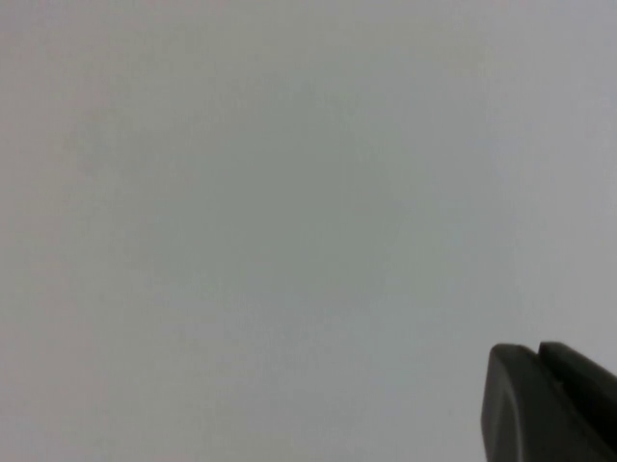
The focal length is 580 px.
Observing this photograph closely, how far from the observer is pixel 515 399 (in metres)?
0.090

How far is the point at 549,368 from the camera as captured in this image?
0.325ft

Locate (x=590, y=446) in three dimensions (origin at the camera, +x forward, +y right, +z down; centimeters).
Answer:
(7.6, 3.7, 2.7)

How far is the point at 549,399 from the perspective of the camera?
0.088 m

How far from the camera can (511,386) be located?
0.094 metres

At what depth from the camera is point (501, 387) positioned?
102 millimetres

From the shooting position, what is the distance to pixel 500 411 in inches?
4.03

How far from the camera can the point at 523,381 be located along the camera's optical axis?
0.094 m

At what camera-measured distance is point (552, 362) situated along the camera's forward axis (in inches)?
3.98

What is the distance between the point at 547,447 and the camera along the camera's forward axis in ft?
0.249
